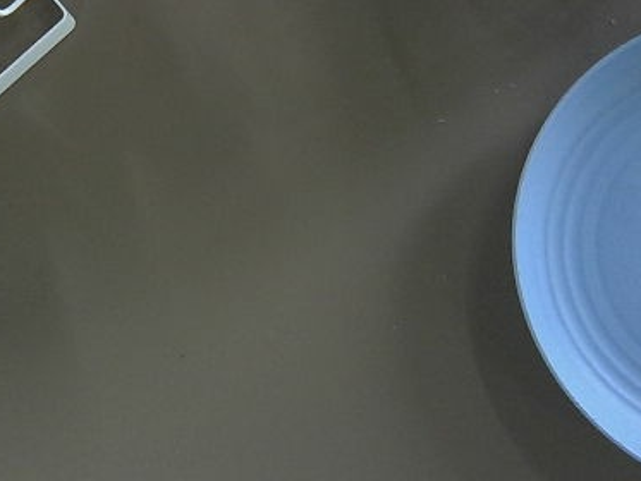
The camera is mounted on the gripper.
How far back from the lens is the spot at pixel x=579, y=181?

About 39.9 centimetres.

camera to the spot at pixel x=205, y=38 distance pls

About 41.9 centimetres.

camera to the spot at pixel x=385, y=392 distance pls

About 40.5 centimetres.

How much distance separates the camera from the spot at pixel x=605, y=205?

About 40.4 centimetres.

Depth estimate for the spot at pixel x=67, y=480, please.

About 40.6 centimetres.

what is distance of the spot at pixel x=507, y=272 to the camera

About 40.8 centimetres.

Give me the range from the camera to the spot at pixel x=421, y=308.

About 40.8 centimetres.

